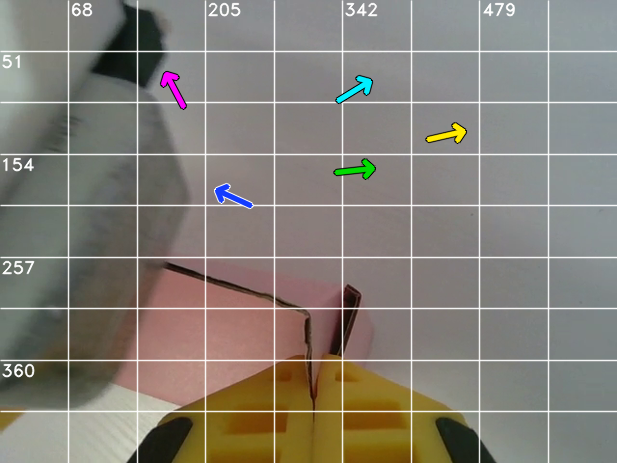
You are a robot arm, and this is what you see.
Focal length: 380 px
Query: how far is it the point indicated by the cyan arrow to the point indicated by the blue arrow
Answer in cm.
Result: 12.1 cm
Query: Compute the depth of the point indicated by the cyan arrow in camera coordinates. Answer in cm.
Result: 24.3 cm
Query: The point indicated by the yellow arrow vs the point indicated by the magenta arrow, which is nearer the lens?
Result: The point indicated by the yellow arrow
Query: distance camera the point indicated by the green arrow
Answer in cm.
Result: 22.2 cm
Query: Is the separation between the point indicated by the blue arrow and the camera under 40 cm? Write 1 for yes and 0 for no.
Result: 1
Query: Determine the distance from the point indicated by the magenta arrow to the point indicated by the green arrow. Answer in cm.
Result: 17.8 cm
